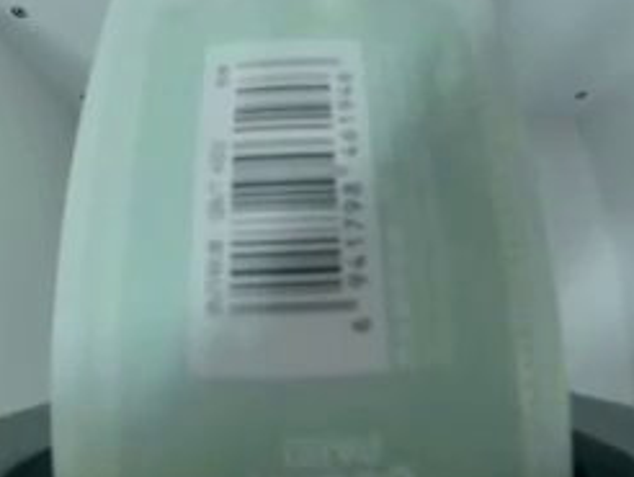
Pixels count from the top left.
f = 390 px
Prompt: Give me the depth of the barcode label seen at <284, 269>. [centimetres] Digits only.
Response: 7.2

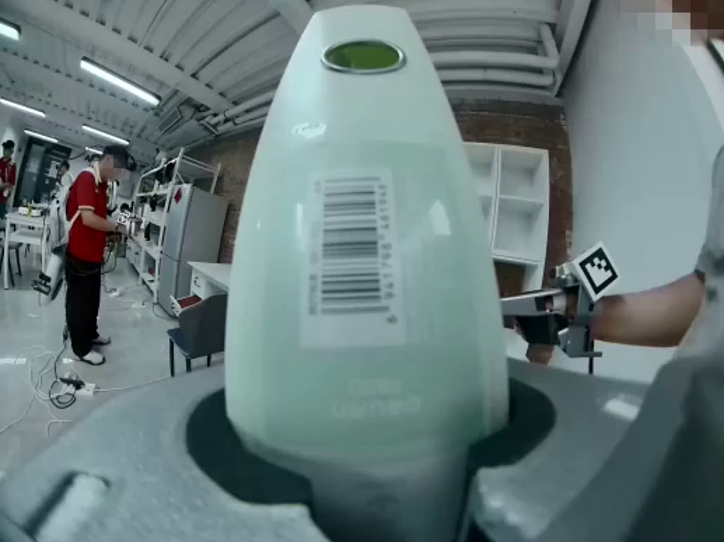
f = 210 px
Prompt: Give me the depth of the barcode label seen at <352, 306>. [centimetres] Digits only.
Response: 7.0

